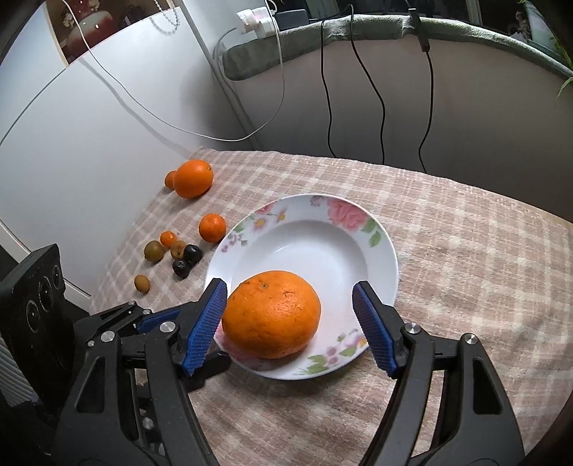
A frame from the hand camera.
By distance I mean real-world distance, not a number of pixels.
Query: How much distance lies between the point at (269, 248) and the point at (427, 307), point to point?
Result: 170 millimeters
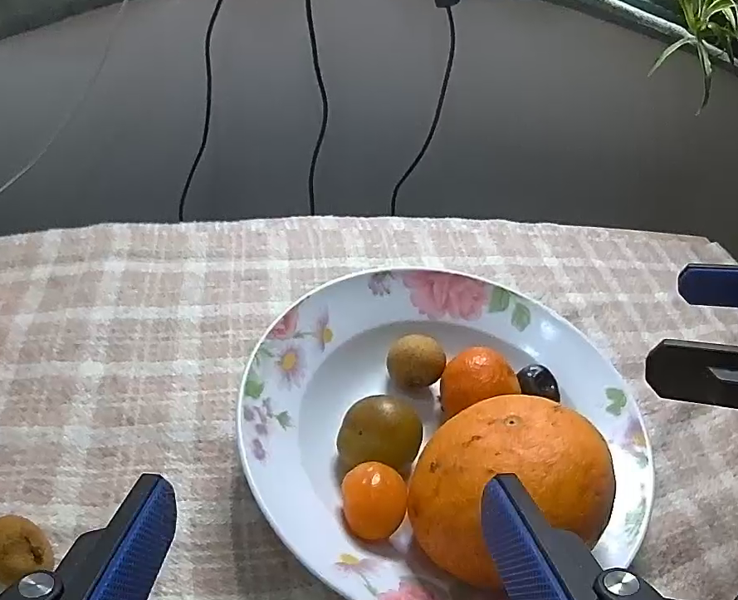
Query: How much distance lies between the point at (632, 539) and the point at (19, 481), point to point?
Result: 249 millimeters
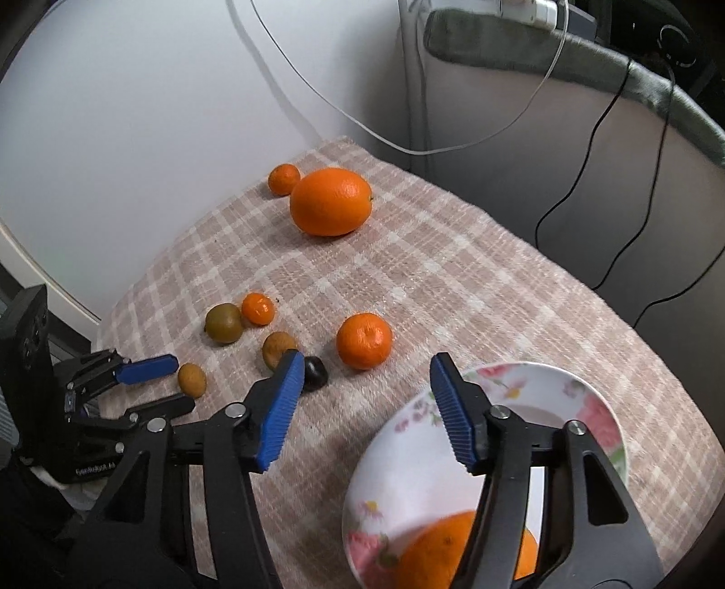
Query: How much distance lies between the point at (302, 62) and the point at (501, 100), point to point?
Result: 261 millimeters
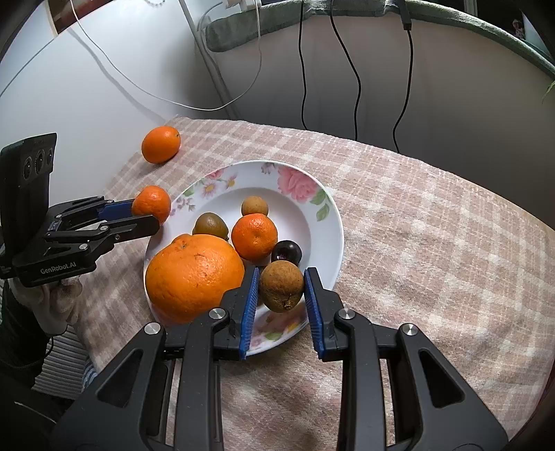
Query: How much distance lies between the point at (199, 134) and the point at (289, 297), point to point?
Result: 348 millimeters
